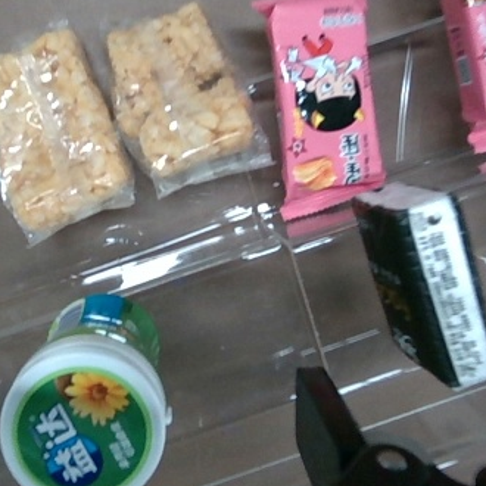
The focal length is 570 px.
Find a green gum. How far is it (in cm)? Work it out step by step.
Pixel: (81, 424)
Endpoints: (28, 361), (163, 456)
Size in pixels = sqrt((163 - 28)^2 + (456 - 361)^2) = 165 px
Physical size ≈ 5.4 cm
Depth = focal length * physical size / size in pixels = 570 * 5.4 / 165 = 18.7 cm
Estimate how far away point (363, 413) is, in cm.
35.7
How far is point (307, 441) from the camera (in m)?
0.124
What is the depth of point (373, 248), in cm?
24.5
